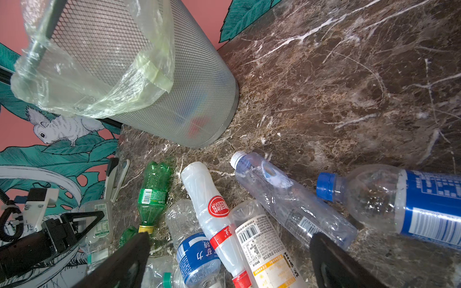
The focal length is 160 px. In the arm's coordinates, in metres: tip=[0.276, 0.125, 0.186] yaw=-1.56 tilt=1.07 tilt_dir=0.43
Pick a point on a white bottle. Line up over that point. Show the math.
White bottle: at (276, 272)
Where the gripper would land: (293, 238)
Offset right in the picture ≈ -0.022 m
Offset up in the picture ≈ -0.032 m
Picture right, in the arm's axes = (cos(yaw), sin(yaw)) = (cos(-1.56), sin(-1.56)) = (0.011, -1.000)
Picture up, in the arm's axes = (-sin(yaw), cos(yaw)) = (1.000, 0.011)
Move = offset right * picture right + offset up * picture up = -0.022 * (0.011, -1.000) + (-0.032) * (1.000, 0.011) = (-0.032, 0.022) m
Target = tip + move = (0.276, 0.125) + (-0.032, 0.022) = (0.244, 0.147) m
Length of the move = sqrt((-0.032)^2 + 0.022^2) = 0.039 m
Already lined up (within 0.02 m)? 0.039 >= 0.02, so no
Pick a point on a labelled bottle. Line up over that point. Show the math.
Labelled bottle: at (407, 202)
Where the gripper would land: (293, 238)
Offset right in the picture ≈ 0.103 m
Offset up in the picture ≈ 0.026 m
Picture right, in the arm's axes = (cos(yaw), sin(yaw)) = (cos(-1.56), sin(-1.56)) = (0.011, -1.000)
Picture up, in the arm's axes = (-sin(yaw), cos(yaw)) = (1.000, 0.011)
Move = offset right * picture right + offset up * picture up = 0.103 * (0.011, -1.000) + 0.026 * (1.000, 0.011) = (0.027, -0.103) m
Target = tip + move = (0.276, 0.125) + (0.027, -0.103) = (0.303, 0.022) m
Length of the move = sqrt(0.027^2 + (-0.103)^2) = 0.106 m
Already lined up (within 0.02 m)? 0.106 >= 0.02, so no
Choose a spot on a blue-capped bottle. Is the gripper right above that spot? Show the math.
Blue-capped bottle: at (197, 258)
Where the gripper would land: (293, 238)
Offset right in the picture ≈ -0.142 m
Offset up in the picture ≈ -0.025 m
Picture right, in the arm's axes = (cos(yaw), sin(yaw)) = (cos(-1.56), sin(-1.56)) = (0.011, -1.000)
Picture up, in the arm's axes = (-sin(yaw), cos(yaw)) = (1.000, 0.011)
Move = offset right * picture right + offset up * picture up = -0.142 * (0.011, -1.000) + (-0.025) * (1.000, 0.011) = (-0.027, 0.142) m
Target = tip + move = (0.276, 0.125) + (-0.027, 0.142) = (0.249, 0.267) m
Length of the move = sqrt((-0.027)^2 + 0.142^2) = 0.145 m
Lined up (within 0.02 m)? 0.145 >= 0.02, so no
